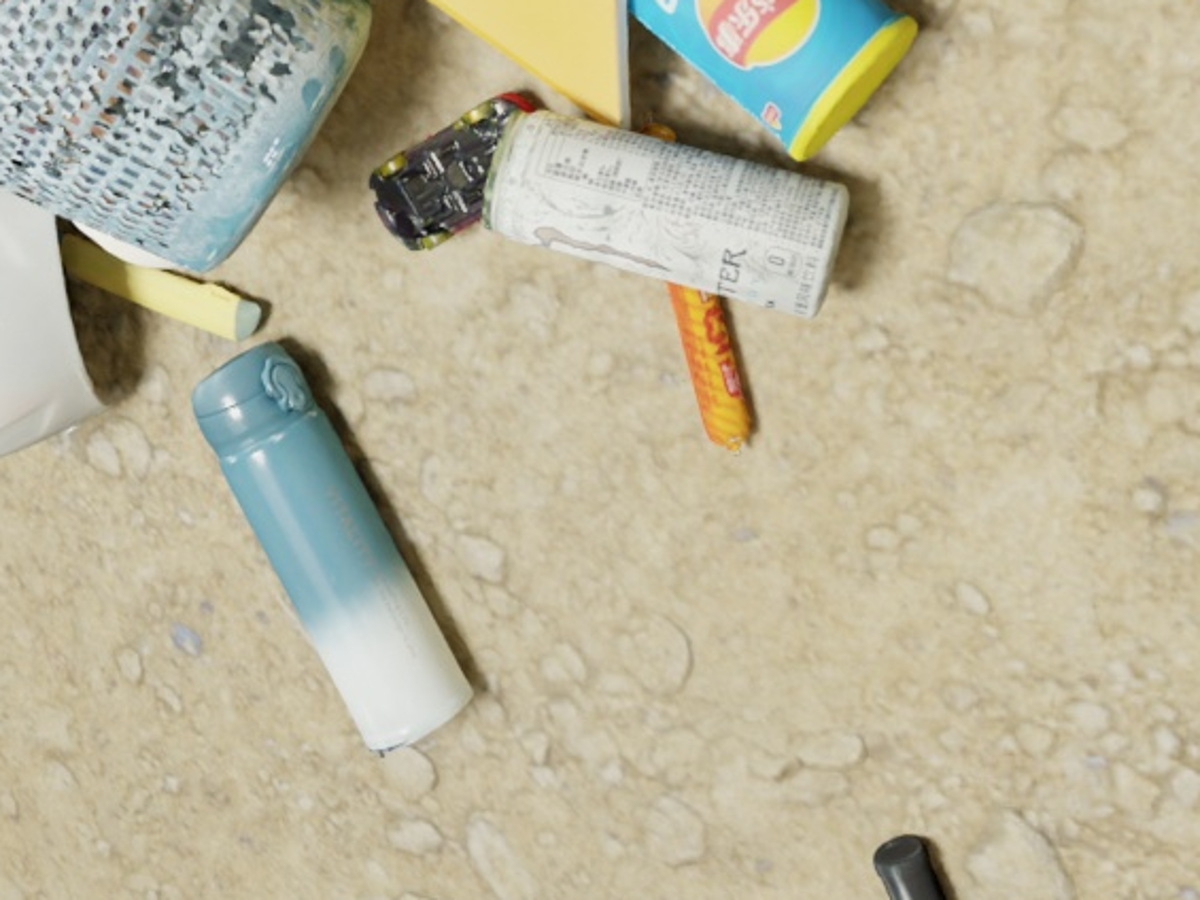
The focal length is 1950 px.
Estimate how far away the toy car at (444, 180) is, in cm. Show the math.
Edges: (375, 209), (541, 108)
True size parallel to the image plane ≈ 9.1 cm
Size in pixels = √((541 − 375)² + (209 − 108)²) = 194 px
Depth = focal length × true size / size in pixels = 1950 × 9.1 / 194 = 91.5 cm
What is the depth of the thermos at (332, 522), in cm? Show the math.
Edges: (232, 357), (431, 734)
True size parallel to the image plane ≈ 22.5 cm
Size in pixels = √((431 − 232)² + (734 − 357)²) = 426 px
Depth = focal length × true size / size in pixels = 1950 × 22.5 / 426 = 103.0 cm
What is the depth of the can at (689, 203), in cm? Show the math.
Edges: (491, 168), (835, 253)
True size parallel to the image plane ≈ 15.0 cm
Size in pixels = √((835 − 491)² + (253 − 168)²) = 354 px
Depth = focal length × true size / size in pixels = 1950 × 15.0 / 354 = 82.6 cm
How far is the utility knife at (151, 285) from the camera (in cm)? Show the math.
Edges: (61, 251), (261, 326)
True size parallel to the image plane ≈ 11.8 cm
Size in pixels = √((261 − 61)² + (326 − 251)²) = 214 px
Depth = focal length × true size / size in pixels = 1950 × 11.8 / 214 = 107.5 cm
